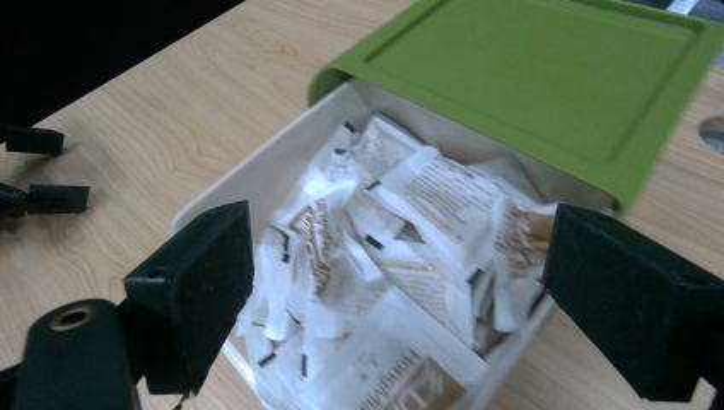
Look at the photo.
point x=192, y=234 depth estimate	3 in
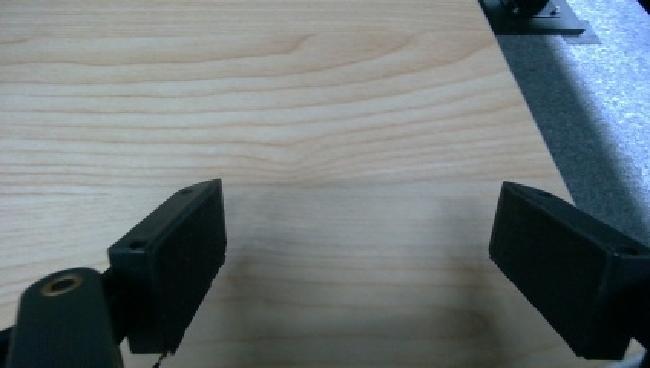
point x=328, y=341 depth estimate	4 in
